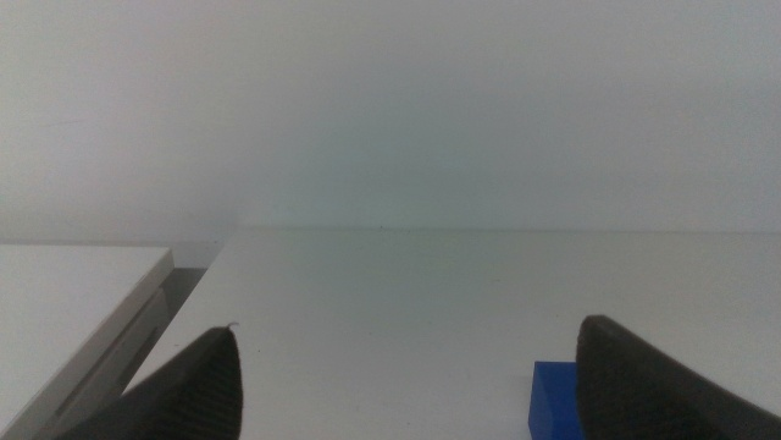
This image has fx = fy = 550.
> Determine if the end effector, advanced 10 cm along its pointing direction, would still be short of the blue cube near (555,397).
Yes.
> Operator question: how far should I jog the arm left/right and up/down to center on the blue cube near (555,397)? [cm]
9 right, 14 down
